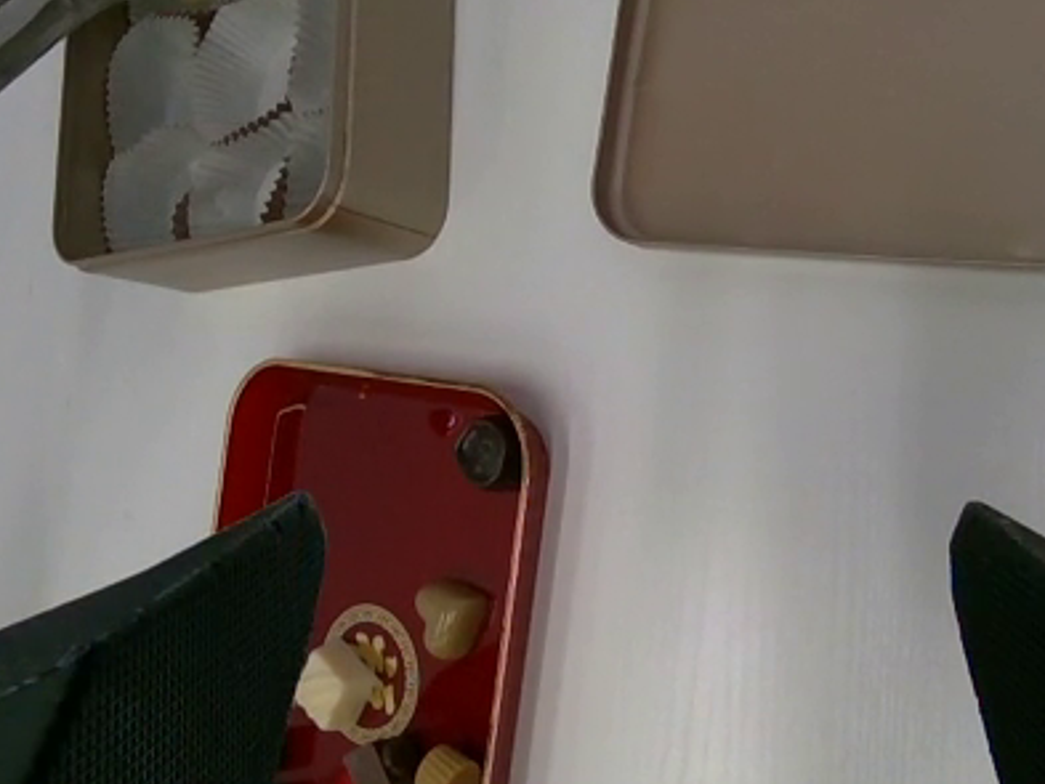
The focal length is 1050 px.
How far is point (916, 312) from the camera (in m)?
0.31
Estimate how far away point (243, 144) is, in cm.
44.2
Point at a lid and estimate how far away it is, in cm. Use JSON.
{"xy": [918, 1], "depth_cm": 32.3}
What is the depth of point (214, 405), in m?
0.48
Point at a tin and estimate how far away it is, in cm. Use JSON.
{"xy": [256, 253], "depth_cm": 42.2}
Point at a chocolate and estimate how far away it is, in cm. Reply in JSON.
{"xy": [445, 617], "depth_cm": 38.0}
